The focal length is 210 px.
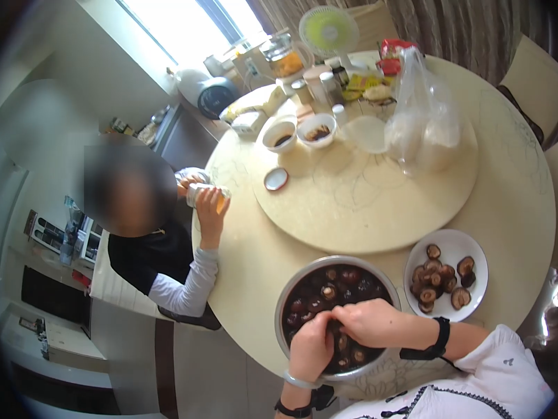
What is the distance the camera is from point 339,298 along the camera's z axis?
1.162 feet

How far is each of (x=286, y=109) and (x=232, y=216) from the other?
420 millimetres

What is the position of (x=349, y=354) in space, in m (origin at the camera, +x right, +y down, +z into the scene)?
(0.121, 0.253, 0.296)

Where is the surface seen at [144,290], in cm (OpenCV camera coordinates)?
(-43.4, 26.1, 55.7)

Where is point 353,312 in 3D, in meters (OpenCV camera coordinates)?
(0.116, 0.164, 0.295)

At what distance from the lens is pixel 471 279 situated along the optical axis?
0.886ft

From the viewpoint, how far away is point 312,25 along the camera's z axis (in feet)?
1.732

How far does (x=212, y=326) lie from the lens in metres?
0.786

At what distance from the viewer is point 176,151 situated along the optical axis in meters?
1.097

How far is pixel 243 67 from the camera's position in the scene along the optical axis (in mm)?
1032

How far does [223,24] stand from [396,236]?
1738 millimetres

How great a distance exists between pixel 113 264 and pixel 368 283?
0.723 metres

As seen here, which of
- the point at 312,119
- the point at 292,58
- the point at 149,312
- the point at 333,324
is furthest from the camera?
the point at 149,312

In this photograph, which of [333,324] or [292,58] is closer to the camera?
[333,324]

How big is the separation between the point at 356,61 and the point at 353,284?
2.795 ft

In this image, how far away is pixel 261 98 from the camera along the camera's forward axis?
74.7 cm

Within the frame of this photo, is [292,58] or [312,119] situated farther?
[292,58]

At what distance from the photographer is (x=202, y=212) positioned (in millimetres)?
536

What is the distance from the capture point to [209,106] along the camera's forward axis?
1071mm

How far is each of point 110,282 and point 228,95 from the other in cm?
114.7

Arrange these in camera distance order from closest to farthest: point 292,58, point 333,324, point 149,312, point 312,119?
point 333,324 < point 312,119 < point 292,58 < point 149,312

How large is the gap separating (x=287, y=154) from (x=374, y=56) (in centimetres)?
64.9
